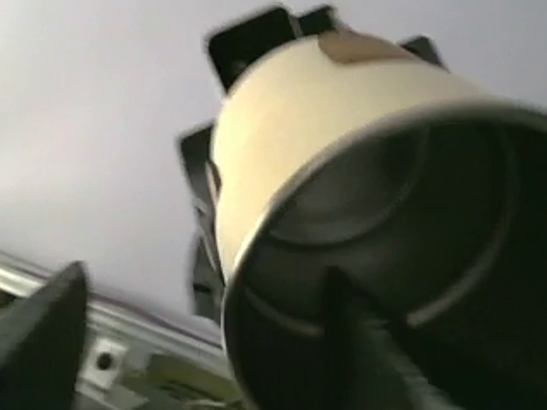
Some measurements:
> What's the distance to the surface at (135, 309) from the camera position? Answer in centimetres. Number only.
82.1
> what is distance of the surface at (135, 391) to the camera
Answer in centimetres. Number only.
87.6
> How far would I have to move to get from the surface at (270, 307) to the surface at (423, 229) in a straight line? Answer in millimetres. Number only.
47
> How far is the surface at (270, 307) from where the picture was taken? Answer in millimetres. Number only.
169
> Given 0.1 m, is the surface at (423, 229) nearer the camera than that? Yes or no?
No
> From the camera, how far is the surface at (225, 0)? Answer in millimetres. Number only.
653
